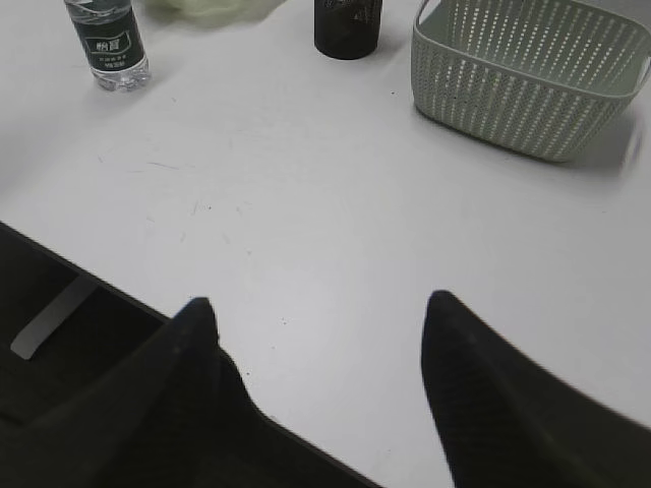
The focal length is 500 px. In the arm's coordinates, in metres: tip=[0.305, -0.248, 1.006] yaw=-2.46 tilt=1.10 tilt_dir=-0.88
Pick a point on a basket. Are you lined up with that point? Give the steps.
Basket: at (530, 76)
Going straight down, the gripper lands: below the picture
Error right in the picture ≈ 0.174 m
Error up in the picture ≈ 0.294 m
Picture right, in the arm's axes = (cos(yaw), sin(yaw)) = (cos(-2.46), sin(-2.46)) = (-0.777, -0.630)
Picture up, in the arm's axes = (-sin(yaw), cos(yaw)) = (0.630, -0.777)
Move = error right · picture right + error up · picture up = 0.174 · (-0.777, -0.630) + 0.294 · (0.630, -0.777) = (0.050, -0.338) m
New position = tip + move = (0.305, -0.248) + (0.050, -0.338) = (0.355, -0.586) m
Distance to move = √(0.050² + (-0.338)²) = 0.342 m
Lined up (within 0.02 m)? 0.342 ≥ 0.02, so no
